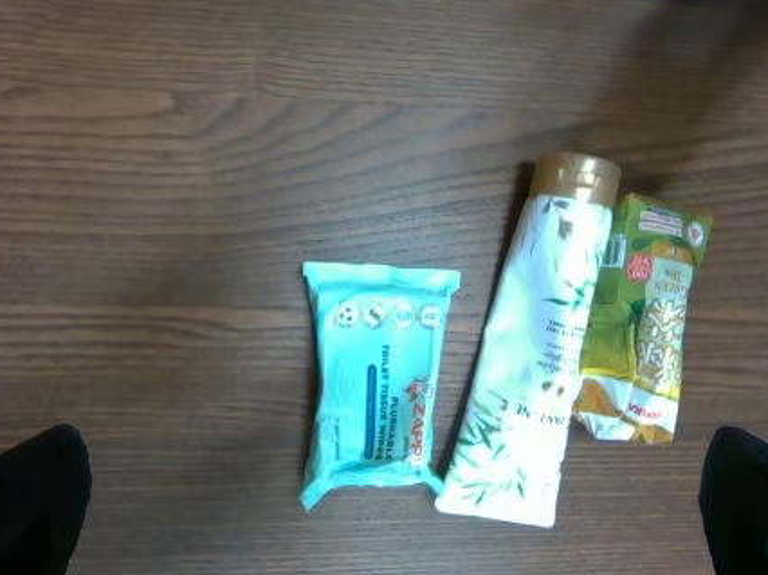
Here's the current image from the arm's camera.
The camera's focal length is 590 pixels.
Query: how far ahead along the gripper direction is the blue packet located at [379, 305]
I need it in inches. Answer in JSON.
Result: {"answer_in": 8.0}
